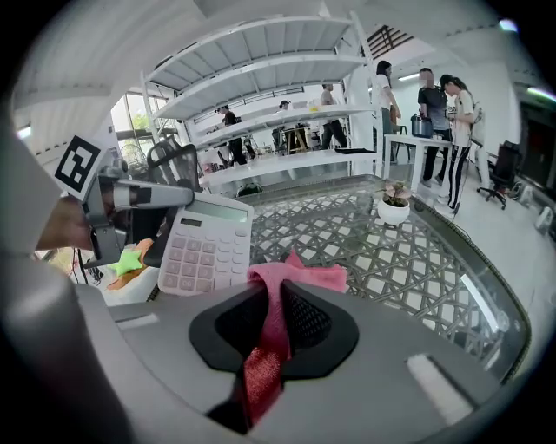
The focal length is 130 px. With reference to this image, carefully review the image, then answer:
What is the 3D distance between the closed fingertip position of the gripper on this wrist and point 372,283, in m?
0.150

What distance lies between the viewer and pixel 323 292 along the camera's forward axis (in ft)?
0.246

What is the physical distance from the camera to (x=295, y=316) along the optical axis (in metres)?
0.077

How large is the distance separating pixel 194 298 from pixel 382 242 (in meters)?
0.276

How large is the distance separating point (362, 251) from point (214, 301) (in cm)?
22.7

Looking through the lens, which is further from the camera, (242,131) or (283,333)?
(242,131)

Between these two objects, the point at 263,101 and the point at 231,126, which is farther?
the point at 263,101

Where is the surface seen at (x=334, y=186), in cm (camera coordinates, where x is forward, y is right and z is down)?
(43.2, 19.3, -11.0)

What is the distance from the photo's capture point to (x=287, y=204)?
40.4cm

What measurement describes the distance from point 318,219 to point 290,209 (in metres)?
0.097

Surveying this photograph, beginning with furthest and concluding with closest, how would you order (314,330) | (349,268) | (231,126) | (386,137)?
(386,137), (231,126), (349,268), (314,330)

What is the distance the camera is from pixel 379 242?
0.203 meters

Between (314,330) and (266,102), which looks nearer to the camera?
(314,330)

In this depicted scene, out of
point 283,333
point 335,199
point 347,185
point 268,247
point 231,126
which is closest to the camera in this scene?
point 283,333

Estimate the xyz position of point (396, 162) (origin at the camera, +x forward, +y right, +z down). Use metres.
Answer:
(1.541, 1.832, -0.856)

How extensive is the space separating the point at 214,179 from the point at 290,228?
44.01 inches

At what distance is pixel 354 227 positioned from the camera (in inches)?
9.92

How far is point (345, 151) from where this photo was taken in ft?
3.635

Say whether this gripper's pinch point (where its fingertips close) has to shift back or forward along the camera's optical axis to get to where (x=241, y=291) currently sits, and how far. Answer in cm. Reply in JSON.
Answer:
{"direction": "back", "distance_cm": 2.9}

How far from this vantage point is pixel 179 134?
4.774 metres

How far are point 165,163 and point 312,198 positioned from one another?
3.904 ft

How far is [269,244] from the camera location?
27.3 centimetres

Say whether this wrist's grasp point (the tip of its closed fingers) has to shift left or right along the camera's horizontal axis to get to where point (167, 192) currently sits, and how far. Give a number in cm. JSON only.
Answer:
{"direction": "left", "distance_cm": 13.1}

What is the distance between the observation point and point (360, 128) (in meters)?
1.183

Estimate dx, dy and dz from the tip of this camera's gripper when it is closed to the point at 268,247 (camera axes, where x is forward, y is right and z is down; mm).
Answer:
(158, -15, 9)

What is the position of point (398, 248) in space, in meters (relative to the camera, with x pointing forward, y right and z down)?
(0.177, 0.207, 0.054)

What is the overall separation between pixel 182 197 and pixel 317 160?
109.0 cm
